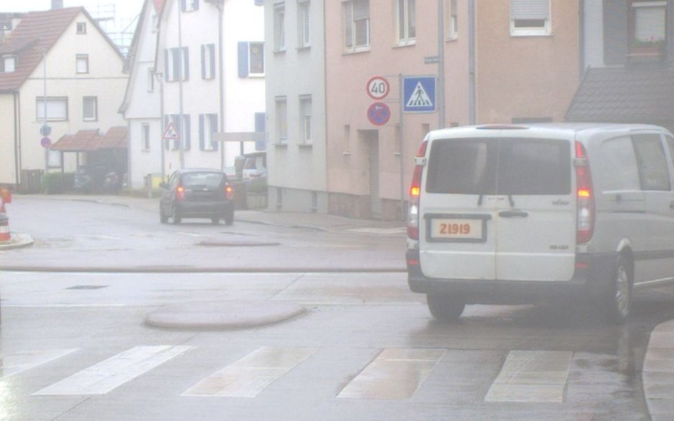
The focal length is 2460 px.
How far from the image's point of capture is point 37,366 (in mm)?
18442

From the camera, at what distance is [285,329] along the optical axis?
72.2 ft

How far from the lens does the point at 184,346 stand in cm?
2025

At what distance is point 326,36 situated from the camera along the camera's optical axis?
70996mm

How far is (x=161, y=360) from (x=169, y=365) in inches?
21.3

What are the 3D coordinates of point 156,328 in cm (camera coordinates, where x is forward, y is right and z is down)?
(2199, -162, 105)

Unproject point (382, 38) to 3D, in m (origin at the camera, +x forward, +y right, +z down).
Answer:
(64.84, 1.20, -4.50)

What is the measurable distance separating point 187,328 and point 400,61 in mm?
40435

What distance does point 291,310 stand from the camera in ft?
76.4

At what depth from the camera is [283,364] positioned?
18.3 metres

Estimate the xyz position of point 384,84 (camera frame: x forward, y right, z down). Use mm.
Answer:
(58313, 1127, -2964)

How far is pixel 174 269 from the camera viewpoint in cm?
2994

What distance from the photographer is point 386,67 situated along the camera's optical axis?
6314cm

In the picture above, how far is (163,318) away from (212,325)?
151 centimetres

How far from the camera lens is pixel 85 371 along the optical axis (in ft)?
58.4
